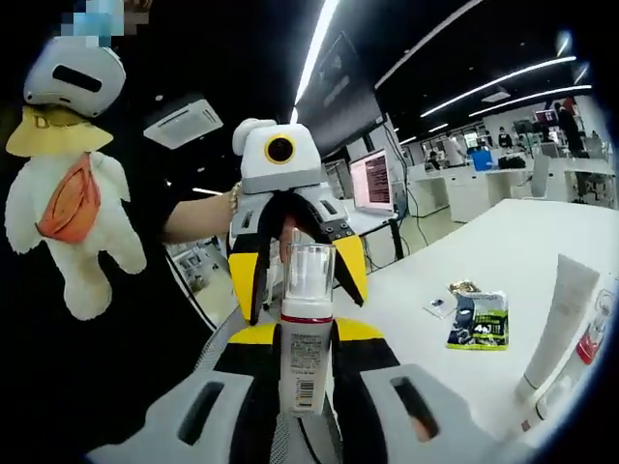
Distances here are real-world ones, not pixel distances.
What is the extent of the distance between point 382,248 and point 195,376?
2.356 m

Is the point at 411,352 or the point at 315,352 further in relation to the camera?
the point at 411,352

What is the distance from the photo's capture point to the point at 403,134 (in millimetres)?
4526

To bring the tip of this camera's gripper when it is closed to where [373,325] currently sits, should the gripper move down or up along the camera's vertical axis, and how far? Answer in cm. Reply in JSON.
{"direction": "down", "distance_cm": 14.1}

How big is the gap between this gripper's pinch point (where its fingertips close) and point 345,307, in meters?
0.397

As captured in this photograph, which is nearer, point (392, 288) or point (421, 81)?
point (392, 288)

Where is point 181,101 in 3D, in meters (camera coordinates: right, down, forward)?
(-1.524, -1.603, 1.756)

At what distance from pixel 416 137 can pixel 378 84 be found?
2.242m

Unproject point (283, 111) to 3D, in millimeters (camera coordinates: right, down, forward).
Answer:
(-406, -2159, 3184)

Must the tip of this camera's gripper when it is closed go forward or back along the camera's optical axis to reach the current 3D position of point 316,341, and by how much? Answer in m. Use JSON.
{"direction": "back", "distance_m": 0.030}

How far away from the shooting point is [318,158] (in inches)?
7.47

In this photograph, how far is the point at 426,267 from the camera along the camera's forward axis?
523 mm

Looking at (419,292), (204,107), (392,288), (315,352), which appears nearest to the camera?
(315,352)

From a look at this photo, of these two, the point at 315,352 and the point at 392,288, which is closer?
the point at 315,352

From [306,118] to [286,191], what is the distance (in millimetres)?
893

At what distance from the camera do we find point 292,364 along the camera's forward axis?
96 mm

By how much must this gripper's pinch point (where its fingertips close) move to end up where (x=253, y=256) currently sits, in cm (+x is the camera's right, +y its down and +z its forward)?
(-4.7, -3.9, 0.9)

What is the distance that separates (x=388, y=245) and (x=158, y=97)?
10.459 feet

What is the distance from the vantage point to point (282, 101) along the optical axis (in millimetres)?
2863

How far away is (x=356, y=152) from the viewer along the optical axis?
471.7 centimetres

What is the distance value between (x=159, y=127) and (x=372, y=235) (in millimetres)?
2995

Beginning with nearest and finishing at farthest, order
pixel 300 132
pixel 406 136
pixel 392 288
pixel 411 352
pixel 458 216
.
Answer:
1. pixel 300 132
2. pixel 411 352
3. pixel 392 288
4. pixel 458 216
5. pixel 406 136

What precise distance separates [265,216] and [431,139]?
19.209 feet

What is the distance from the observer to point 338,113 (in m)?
0.656

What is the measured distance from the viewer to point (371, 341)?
0.081 m

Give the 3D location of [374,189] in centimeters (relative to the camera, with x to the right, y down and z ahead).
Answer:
(26.7, -16.7, 76.1)

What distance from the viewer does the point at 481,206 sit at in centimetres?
191.2
